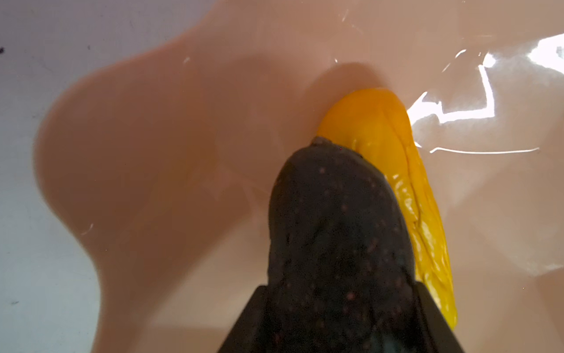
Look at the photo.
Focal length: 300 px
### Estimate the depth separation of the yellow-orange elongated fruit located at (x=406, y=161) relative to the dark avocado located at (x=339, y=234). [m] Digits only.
0.032

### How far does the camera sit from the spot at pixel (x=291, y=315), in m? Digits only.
0.077

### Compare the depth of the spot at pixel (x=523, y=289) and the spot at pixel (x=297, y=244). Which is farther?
spot at pixel (x=523, y=289)

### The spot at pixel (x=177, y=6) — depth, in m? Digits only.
0.143

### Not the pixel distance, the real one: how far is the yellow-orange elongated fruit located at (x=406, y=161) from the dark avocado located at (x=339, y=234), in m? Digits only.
0.050

